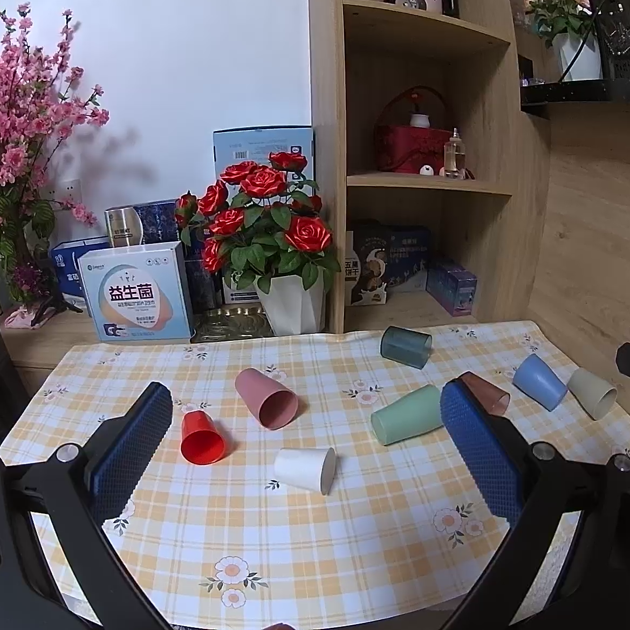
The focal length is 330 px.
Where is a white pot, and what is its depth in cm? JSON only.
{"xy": [295, 312], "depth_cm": 72.5}
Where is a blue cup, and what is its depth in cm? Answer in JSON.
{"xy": [535, 380], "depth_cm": 49.0}
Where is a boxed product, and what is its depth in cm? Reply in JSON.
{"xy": [137, 290], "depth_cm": 74.7}
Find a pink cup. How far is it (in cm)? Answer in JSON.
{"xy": [266, 397], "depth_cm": 47.0}
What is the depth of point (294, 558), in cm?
29.0
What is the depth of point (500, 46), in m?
0.540
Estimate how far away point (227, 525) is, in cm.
33.0
